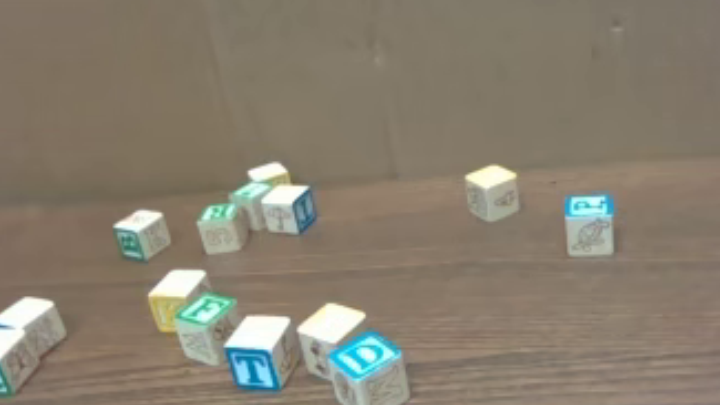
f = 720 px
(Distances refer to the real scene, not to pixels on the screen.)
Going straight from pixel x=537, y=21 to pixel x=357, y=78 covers 159 mm.
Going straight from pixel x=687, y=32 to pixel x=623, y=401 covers 325 mm.
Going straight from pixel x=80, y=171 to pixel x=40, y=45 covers 135 mm.
